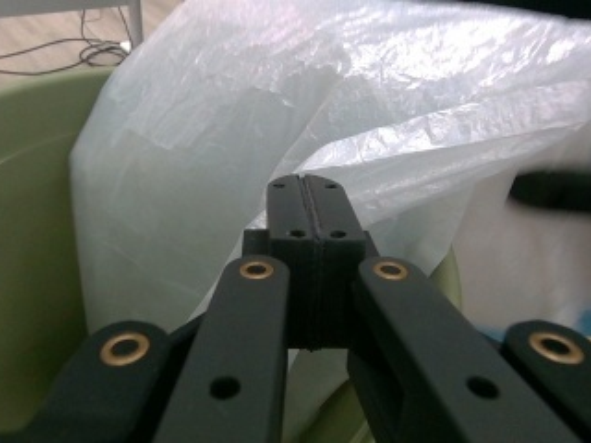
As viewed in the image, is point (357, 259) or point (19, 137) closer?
point (357, 259)

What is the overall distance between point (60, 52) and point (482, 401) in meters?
2.278

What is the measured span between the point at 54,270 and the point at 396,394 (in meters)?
0.214

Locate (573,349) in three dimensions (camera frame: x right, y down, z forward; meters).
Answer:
(0.040, 0.019, 0.060)

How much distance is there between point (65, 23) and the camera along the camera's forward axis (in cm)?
204.8

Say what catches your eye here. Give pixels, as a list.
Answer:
- thin white plastic bag [329, 119]

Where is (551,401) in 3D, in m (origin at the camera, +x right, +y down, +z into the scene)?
(0.033, 0.023, 0.053)

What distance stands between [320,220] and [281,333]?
0.037 m

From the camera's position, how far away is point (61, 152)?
203mm

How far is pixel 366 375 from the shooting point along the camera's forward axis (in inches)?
2.96

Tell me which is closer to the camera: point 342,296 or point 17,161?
point 342,296

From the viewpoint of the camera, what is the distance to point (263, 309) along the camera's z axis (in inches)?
2.58

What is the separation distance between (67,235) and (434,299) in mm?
216

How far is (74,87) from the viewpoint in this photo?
0.639 ft

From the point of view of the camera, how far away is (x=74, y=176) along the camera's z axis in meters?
0.203

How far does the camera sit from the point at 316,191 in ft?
0.347

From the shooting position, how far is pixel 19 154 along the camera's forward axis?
0.186 meters

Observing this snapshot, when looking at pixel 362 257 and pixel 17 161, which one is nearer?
pixel 362 257
